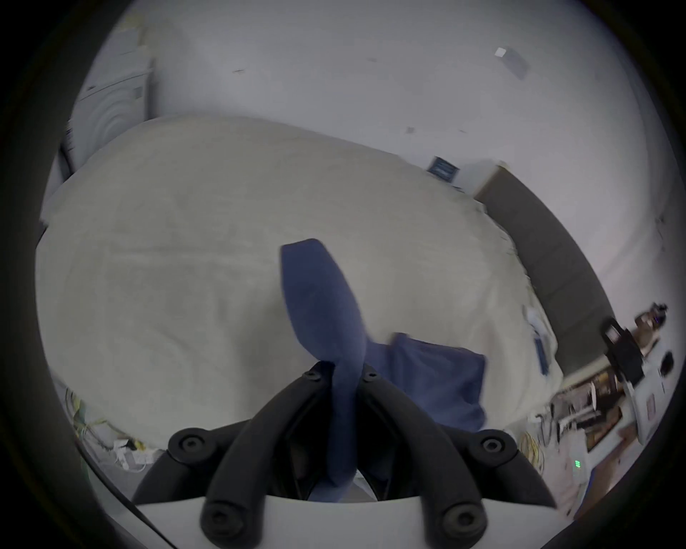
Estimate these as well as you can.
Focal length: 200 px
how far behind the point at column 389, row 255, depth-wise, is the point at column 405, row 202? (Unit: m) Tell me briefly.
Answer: Something like 0.183 meters.
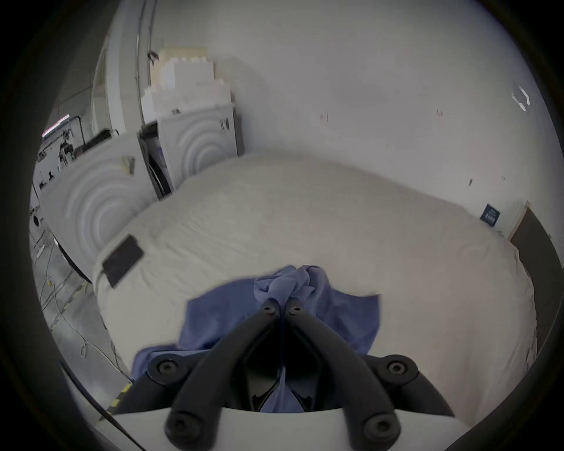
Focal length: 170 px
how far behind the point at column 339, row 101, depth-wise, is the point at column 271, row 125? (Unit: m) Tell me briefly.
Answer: Something like 0.281 meters.
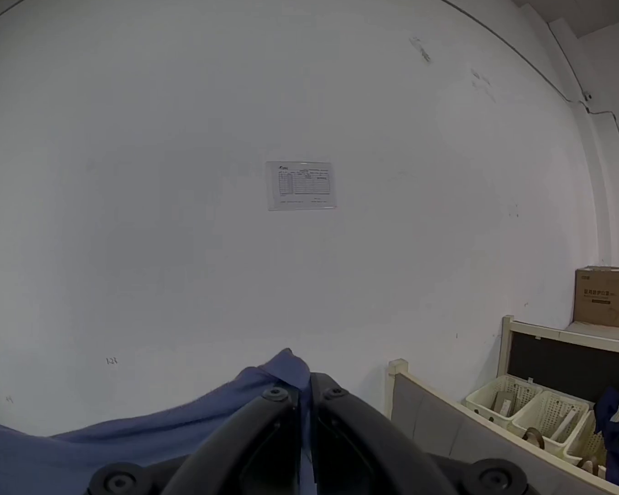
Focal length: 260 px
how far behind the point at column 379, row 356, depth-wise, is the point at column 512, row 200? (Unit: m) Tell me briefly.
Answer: Something like 0.324 meters.
